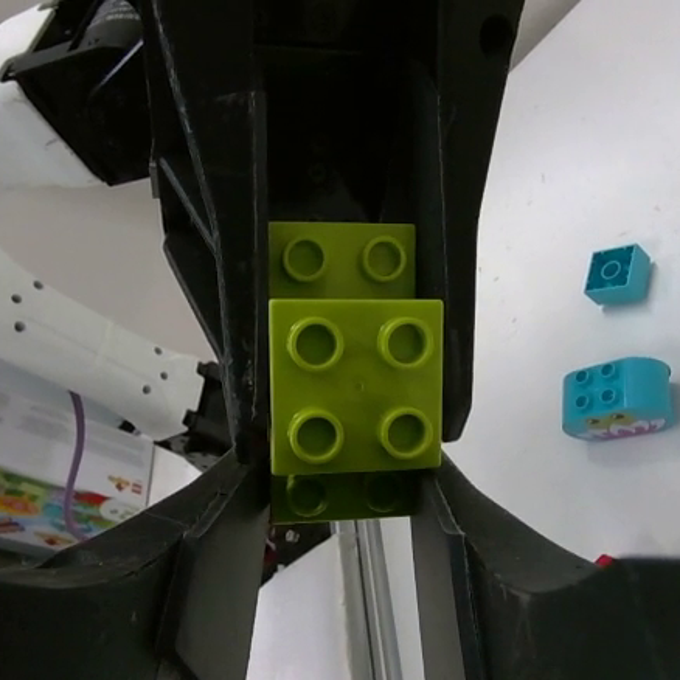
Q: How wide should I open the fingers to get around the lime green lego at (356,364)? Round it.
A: Probably around 3 centimeters.
